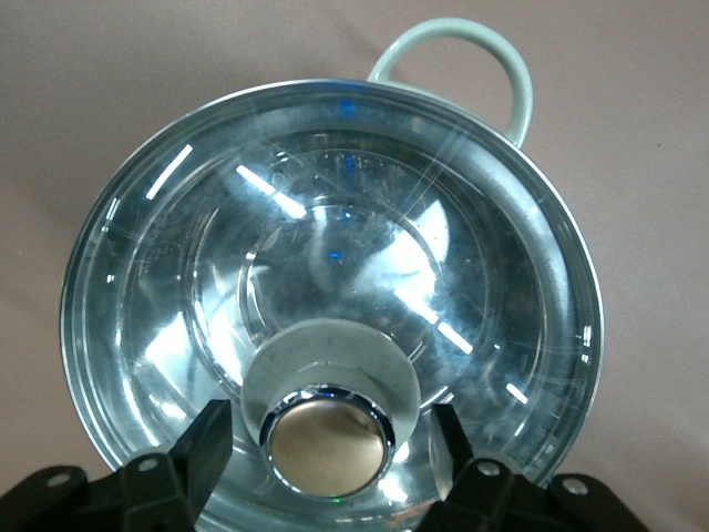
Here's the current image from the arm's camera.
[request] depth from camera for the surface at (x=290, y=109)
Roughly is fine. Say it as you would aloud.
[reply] Seventeen centimetres.
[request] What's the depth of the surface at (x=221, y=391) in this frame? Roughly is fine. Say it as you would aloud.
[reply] Twenty-five centimetres.
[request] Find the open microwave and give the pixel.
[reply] Can't see any open microwave.
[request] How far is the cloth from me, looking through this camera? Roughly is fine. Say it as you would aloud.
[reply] Cloth not visible.
